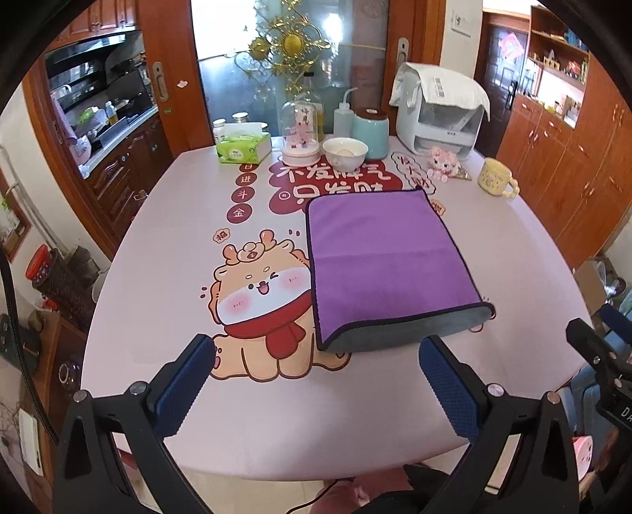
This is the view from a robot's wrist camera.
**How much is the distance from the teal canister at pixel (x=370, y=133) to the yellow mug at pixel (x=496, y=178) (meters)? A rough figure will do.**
They're about 0.38 m apart.

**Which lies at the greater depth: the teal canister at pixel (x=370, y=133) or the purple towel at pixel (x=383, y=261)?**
The teal canister is more distant.

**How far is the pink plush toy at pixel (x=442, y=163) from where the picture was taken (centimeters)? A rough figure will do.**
Depth: 54 cm.

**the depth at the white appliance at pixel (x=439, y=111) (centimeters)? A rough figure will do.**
The white appliance at pixel (x=439, y=111) sits about 53 cm away.

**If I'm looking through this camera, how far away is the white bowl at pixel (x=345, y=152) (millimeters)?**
Depth: 564 mm.

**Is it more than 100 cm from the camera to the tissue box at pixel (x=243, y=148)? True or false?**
False

